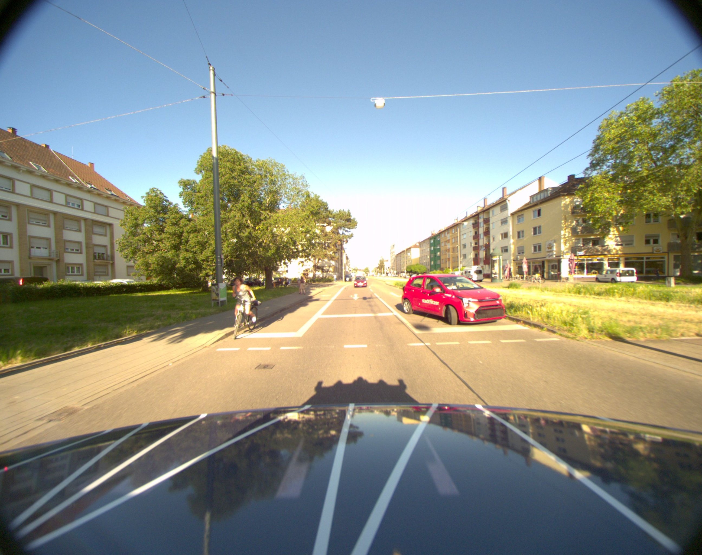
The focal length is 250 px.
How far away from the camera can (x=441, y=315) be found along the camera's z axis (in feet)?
24.8

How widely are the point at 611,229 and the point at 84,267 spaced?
74.3 m

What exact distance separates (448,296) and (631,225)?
43924 mm

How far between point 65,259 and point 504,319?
4979cm

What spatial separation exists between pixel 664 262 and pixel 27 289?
64073 mm

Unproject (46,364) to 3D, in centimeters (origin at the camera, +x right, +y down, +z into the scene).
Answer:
(-588, 162, 473)

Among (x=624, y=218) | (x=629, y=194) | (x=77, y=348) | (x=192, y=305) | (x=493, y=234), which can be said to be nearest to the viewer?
(x=77, y=348)

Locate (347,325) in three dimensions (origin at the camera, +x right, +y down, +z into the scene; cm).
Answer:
(-16, 152, 835)

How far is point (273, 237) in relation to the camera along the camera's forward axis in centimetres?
2192

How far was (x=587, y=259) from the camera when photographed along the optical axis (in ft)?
120

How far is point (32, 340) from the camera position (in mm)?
6314

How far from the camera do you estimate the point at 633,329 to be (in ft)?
19.5

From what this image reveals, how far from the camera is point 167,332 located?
721cm

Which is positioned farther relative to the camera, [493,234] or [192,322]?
[493,234]

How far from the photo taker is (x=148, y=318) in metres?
9.25

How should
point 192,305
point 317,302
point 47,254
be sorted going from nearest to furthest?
1. point 192,305
2. point 317,302
3. point 47,254

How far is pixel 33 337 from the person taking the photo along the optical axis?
651 cm

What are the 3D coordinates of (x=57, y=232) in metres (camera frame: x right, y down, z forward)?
(-38.34, -6.26, 32.08)

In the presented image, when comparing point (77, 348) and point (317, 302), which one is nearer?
point (77, 348)

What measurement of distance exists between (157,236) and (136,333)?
71.0 ft

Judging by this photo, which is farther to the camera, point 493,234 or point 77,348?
point 493,234

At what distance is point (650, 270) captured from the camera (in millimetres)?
31766

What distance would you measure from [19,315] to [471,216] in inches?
2811
